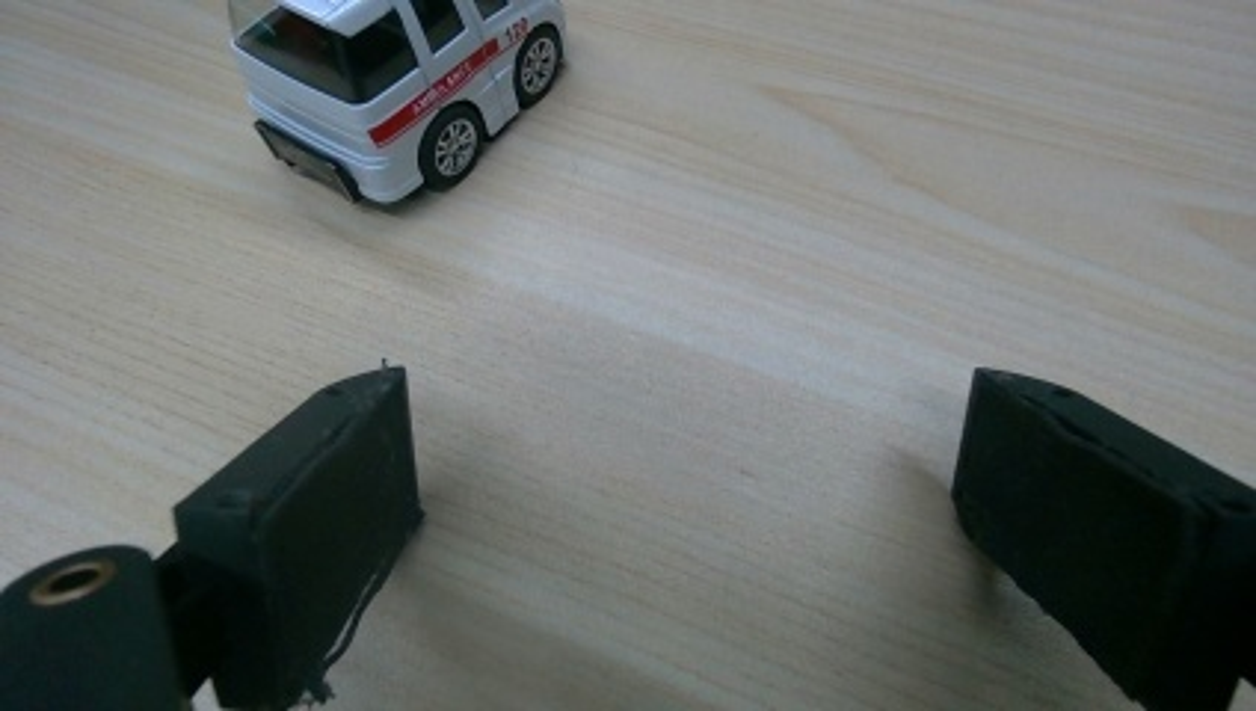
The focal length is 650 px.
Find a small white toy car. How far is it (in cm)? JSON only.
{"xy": [392, 81], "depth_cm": 11.0}
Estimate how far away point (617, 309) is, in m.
0.118
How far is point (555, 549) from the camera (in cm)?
9.7
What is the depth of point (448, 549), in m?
0.097
